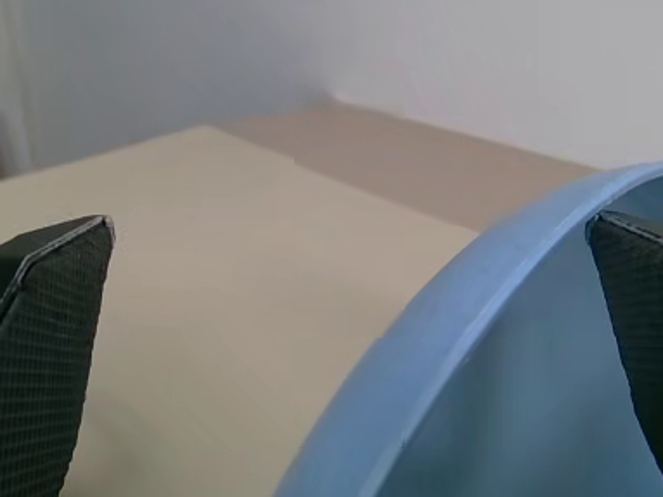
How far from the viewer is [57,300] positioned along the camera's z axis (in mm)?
78

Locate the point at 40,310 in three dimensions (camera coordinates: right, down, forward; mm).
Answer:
(-32, 7, 73)

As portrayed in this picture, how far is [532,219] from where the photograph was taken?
106 mm

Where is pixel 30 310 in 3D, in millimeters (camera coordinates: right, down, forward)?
(-32, 7, 71)

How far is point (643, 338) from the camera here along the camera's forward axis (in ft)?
0.30

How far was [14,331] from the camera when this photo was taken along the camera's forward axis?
67 millimetres

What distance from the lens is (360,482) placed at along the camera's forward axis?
0.07 m

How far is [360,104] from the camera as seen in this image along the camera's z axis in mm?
850

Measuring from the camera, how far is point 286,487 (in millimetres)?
85

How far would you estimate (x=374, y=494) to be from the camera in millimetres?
73

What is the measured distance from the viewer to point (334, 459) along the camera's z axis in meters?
0.08
